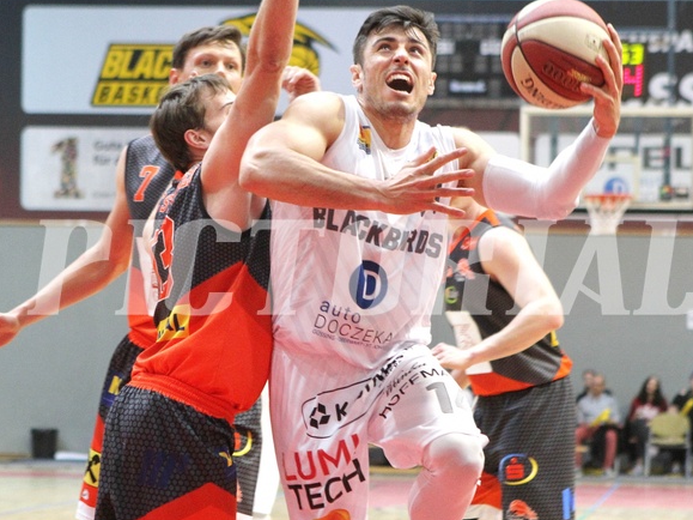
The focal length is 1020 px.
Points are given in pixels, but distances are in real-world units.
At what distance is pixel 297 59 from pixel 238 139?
13.6 m

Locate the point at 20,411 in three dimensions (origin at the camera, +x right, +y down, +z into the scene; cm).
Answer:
(-536, 249, 1683)

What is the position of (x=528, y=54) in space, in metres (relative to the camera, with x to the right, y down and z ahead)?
(0.68, -0.76, 3.77)

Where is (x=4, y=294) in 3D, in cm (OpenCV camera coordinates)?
(-571, 57, 1708)

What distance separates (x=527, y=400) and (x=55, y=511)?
708 cm

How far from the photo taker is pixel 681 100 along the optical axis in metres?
15.9

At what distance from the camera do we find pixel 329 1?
16877 millimetres

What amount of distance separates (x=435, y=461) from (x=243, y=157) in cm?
116

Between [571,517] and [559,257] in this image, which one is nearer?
[571,517]

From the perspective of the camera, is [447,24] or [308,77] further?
[447,24]

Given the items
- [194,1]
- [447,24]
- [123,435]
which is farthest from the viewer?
[194,1]

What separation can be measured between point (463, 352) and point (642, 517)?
6.86m

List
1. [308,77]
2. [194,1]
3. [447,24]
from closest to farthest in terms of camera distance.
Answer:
[308,77] → [447,24] → [194,1]

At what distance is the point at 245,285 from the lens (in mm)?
3309

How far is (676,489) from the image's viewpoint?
43.4 feet

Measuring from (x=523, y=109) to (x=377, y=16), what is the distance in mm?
10298

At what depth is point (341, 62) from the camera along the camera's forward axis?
16.7 metres

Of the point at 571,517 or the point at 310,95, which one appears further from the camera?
the point at 571,517

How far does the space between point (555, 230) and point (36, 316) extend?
12.5 m

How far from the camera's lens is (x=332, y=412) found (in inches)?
137

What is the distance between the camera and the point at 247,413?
4.33 meters

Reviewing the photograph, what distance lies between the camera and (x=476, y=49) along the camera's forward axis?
13900mm

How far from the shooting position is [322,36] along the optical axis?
16716 millimetres
